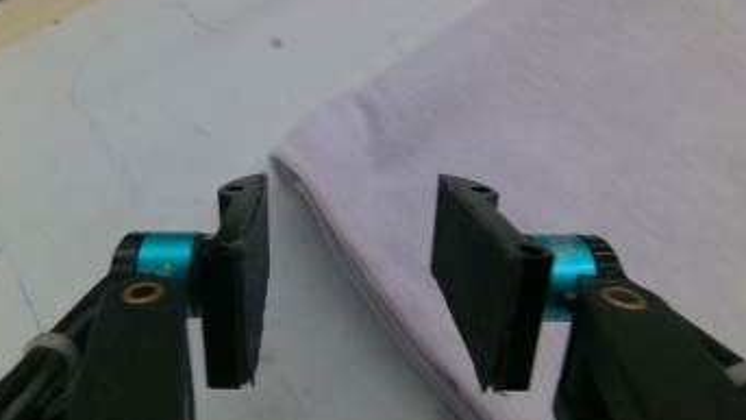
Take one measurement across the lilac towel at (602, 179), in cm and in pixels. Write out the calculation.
Physical size: about 15.4 cm
Opposite edges: (490, 2), (689, 317)
Size in the image = sqrt((689 - 490)^2 + (317 - 2)^2) = 373 px
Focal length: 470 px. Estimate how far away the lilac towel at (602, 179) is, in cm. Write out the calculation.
Depth = focal length * physical size / size in the image = 470 * 15.4 / 373 = 19.4 cm
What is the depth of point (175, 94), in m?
0.21
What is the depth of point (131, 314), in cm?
6.4
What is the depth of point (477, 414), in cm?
14.1
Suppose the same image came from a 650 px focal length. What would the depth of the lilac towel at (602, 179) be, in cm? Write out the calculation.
Depth = focal length * physical size / size in the image = 650 * 15.4 / 373 = 26.8 cm
